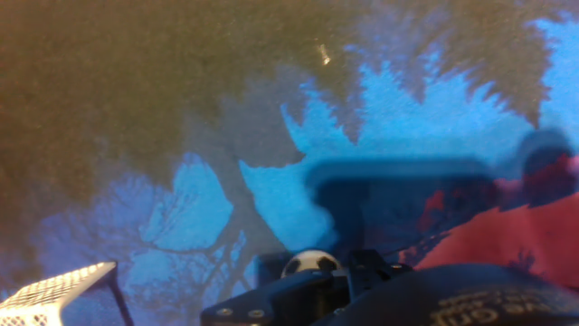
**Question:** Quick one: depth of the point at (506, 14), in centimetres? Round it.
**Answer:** Approx. 20 centimetres

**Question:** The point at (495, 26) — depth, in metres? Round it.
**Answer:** Approx. 0.20 metres

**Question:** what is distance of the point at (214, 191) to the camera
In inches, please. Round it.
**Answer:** Approx. 9 inches

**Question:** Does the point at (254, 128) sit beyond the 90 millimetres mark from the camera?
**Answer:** Yes

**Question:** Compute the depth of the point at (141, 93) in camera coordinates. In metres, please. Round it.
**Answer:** Approx. 0.22 metres

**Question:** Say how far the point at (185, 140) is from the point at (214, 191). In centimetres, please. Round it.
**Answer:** Approx. 3 centimetres

